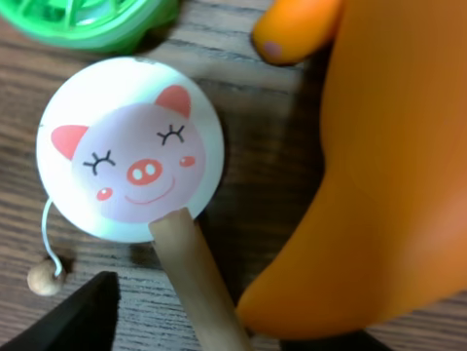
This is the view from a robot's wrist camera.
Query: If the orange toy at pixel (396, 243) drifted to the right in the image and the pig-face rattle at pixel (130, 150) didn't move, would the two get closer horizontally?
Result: no
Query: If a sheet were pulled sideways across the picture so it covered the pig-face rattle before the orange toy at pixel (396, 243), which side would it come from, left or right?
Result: left
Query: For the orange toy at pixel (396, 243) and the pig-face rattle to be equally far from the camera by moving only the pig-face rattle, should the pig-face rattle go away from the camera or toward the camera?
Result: toward the camera
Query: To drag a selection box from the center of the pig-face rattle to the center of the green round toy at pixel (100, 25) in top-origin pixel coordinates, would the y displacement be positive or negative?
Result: negative
